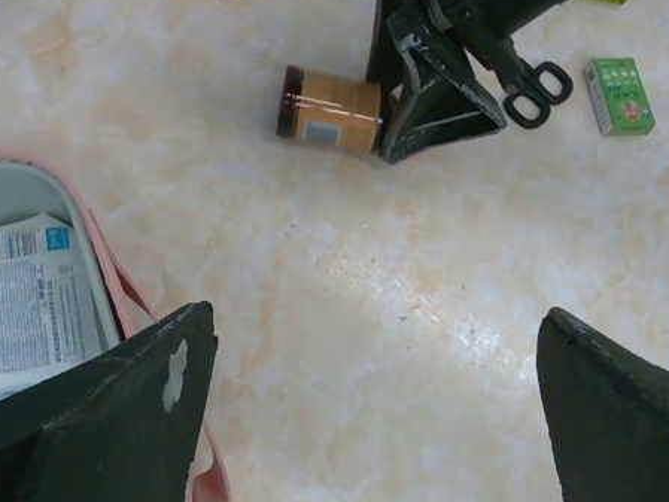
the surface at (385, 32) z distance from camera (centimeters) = 38.1
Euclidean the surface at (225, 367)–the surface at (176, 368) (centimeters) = 25.1
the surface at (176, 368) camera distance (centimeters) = 12.4
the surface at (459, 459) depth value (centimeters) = 37.7
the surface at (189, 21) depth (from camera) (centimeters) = 43.4
